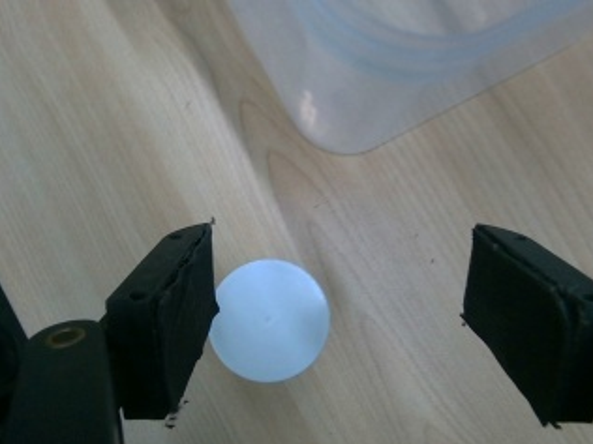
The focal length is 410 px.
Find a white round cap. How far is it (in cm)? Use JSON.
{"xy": [271, 323], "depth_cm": 13.6}
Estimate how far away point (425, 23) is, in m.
0.210
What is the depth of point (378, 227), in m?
0.195
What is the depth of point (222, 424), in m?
0.178
